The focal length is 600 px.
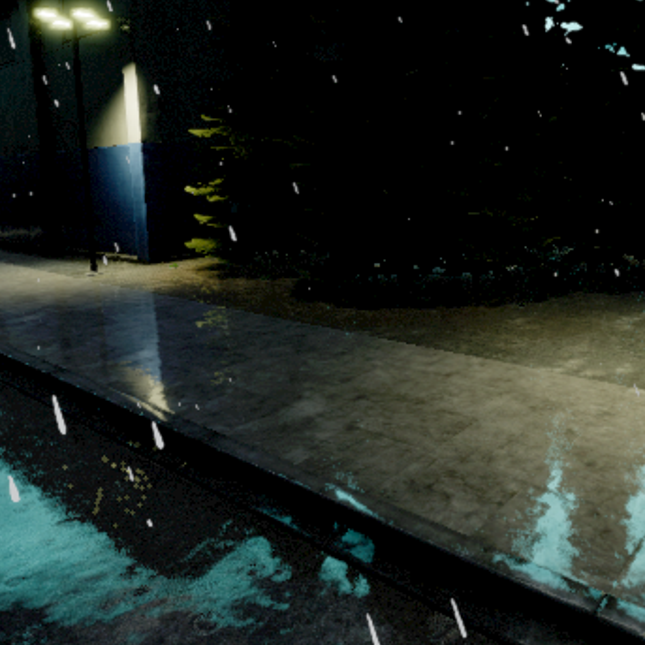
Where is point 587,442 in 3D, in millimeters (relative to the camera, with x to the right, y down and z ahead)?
(3473, 1549, 7781)

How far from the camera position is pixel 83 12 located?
21661 millimetres

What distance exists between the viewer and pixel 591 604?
16.6 ft

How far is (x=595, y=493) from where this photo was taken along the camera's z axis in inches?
261

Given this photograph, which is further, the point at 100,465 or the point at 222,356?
the point at 222,356

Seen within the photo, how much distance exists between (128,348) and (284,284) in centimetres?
798

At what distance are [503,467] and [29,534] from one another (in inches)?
212

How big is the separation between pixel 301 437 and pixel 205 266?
18150 mm

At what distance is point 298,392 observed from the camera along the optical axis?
33.7ft

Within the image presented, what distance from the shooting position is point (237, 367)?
1174 cm

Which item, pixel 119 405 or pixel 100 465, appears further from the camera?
pixel 119 405

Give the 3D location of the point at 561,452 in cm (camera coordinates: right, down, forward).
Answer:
(304, 162, 760)

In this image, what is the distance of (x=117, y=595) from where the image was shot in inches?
245

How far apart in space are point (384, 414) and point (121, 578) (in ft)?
13.3

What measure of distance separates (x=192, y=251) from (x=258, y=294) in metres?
10.6

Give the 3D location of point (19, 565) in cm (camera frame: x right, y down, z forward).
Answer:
(-299, 238, 682)

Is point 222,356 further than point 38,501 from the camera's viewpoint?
Yes

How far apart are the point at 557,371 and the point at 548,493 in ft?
15.3

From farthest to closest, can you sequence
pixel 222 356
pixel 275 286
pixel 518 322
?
pixel 275 286, pixel 518 322, pixel 222 356

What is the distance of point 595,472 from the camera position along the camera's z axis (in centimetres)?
705

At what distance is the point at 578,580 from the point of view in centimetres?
537

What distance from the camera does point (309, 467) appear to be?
7747 millimetres

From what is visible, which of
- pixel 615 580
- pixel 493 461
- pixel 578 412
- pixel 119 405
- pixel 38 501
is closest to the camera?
pixel 615 580
